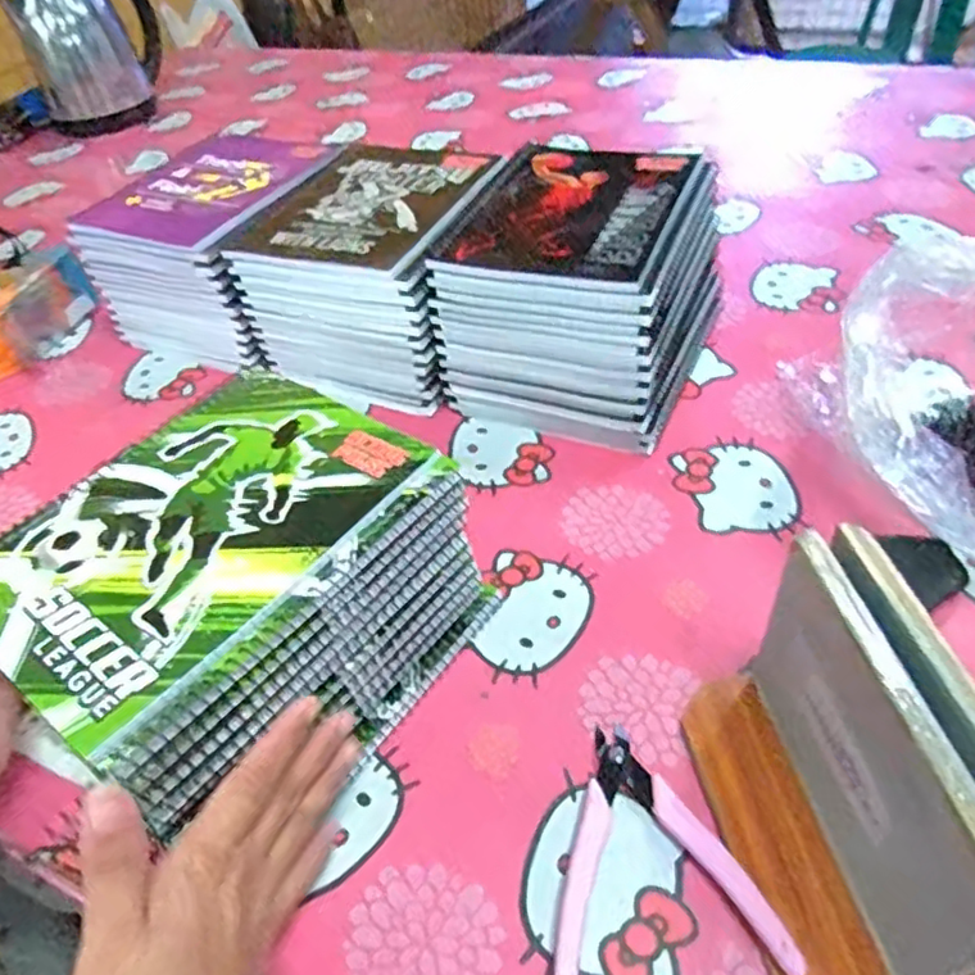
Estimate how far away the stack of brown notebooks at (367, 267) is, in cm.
62.5
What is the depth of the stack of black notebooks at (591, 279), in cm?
57.2
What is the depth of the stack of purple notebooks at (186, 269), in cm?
68.7
